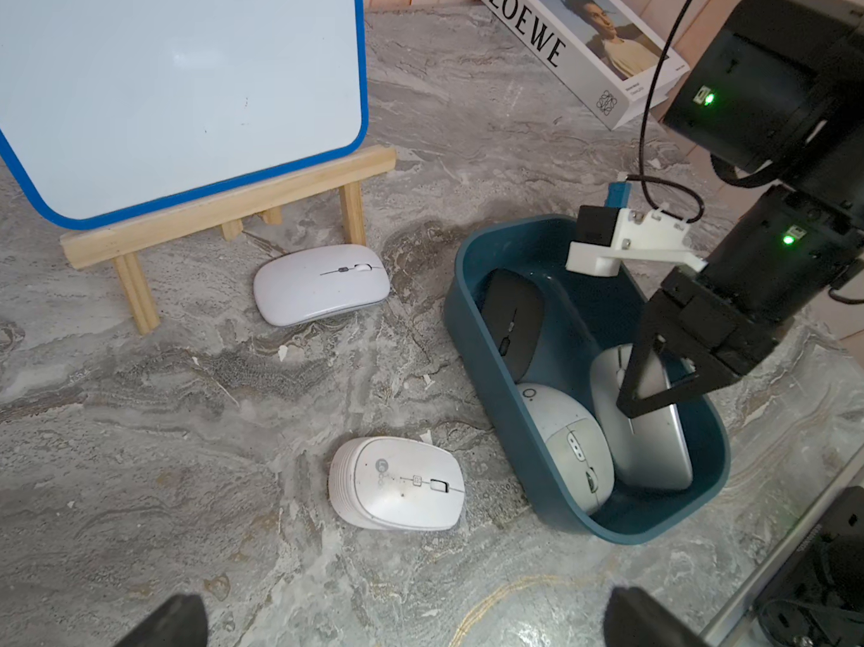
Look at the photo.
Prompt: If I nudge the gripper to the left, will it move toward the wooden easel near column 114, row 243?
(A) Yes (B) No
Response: A

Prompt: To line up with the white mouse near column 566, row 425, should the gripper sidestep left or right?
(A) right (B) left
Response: A

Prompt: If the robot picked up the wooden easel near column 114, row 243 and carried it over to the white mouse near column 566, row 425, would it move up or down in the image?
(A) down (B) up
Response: A

